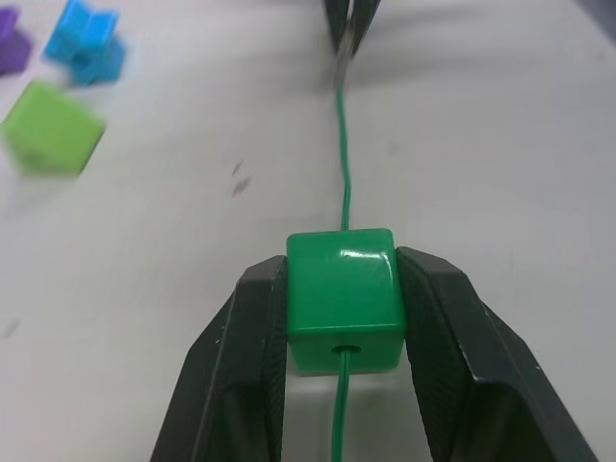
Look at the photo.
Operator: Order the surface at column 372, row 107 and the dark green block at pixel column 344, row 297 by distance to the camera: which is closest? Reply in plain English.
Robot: the dark green block at pixel column 344, row 297
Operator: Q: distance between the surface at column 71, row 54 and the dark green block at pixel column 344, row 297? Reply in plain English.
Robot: Somewhere around 18.6 centimeters.
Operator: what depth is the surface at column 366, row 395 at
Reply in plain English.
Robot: Looks like 10.2 centimeters.
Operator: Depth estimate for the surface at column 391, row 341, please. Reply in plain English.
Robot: The surface at column 391, row 341 sits about 8.8 centimeters away.
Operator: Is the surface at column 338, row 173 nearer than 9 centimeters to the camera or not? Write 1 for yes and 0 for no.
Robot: 0
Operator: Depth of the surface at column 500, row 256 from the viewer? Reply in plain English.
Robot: Roughly 12.1 centimeters from the viewpoint.
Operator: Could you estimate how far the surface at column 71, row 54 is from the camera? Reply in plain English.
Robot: The depth is 18.4 centimeters.
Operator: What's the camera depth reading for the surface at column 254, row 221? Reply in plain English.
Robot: Around 14.2 centimeters.
